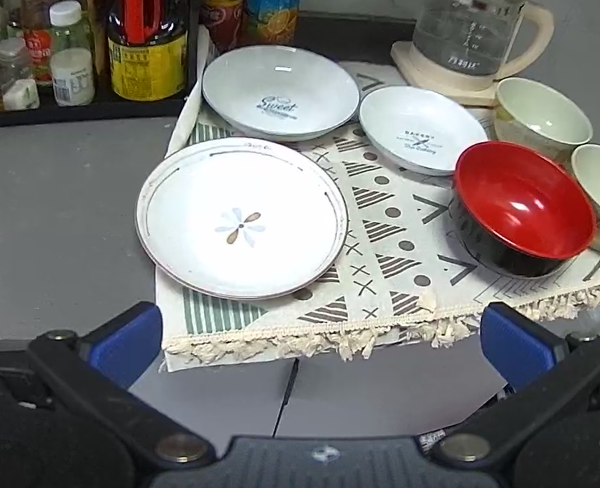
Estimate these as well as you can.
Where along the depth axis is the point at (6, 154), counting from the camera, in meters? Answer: 0.486 m
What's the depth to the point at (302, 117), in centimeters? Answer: 58.6 cm
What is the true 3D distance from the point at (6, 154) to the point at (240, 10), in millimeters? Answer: 368 mm
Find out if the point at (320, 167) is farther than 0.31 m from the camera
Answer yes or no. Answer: yes
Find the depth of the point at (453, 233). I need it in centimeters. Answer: 50.4 cm
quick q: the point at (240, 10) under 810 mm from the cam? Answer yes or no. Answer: yes
